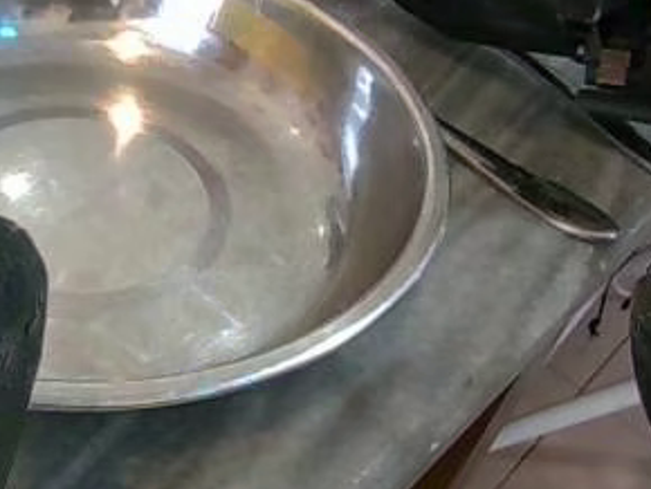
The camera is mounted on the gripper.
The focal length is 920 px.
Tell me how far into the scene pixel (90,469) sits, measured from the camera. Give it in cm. 16.5 cm
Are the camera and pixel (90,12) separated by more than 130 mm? Yes
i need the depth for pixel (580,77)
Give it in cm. 30.0 cm
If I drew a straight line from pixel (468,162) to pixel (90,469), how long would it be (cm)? 13.8 cm
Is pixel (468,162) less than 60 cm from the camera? Yes
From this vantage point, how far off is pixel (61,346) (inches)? 7.2 in
